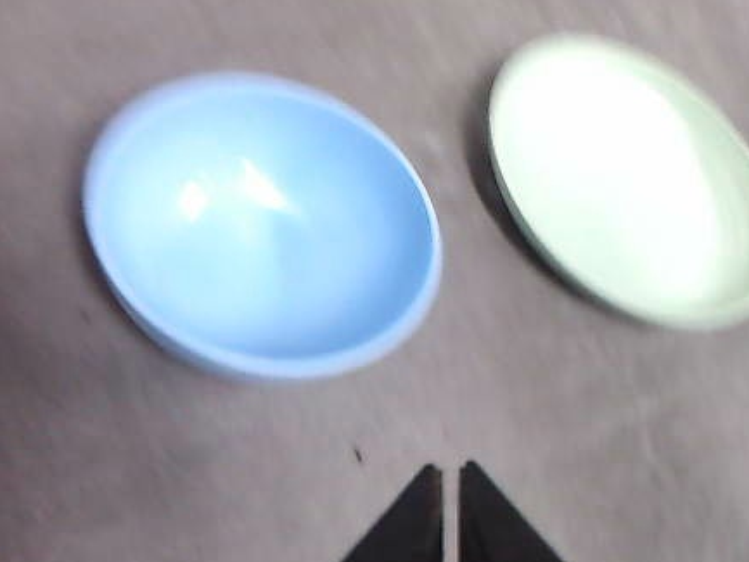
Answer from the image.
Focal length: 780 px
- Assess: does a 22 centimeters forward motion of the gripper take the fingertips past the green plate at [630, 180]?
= nope
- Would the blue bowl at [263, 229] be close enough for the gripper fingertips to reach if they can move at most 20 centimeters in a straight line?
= nope
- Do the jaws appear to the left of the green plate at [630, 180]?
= yep
